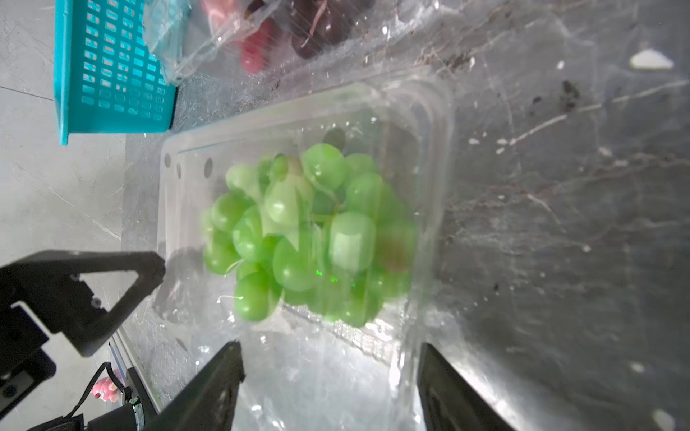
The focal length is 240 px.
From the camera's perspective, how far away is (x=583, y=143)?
86 millimetres

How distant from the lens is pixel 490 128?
0.10 m

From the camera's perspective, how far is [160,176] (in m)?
0.37

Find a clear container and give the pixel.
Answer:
(436, 156)

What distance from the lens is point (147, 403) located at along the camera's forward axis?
37.7 centimetres

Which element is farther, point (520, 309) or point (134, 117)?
point (134, 117)

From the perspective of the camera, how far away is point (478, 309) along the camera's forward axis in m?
0.10

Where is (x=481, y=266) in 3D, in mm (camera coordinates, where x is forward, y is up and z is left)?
(105, -20, -65)

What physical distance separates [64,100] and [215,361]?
1.041 ft

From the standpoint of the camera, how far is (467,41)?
4.31 inches

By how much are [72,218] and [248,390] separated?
69.0 centimetres

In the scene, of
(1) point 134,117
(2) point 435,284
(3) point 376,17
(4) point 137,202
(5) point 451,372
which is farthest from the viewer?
(4) point 137,202

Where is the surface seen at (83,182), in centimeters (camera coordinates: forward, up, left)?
(52.5, 6.9, 53.9)

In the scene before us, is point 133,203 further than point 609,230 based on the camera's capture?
Yes

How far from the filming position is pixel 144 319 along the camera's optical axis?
0.41m

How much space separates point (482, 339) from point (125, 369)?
625 mm

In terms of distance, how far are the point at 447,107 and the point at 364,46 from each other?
65mm

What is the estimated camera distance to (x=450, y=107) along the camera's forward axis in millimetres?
113
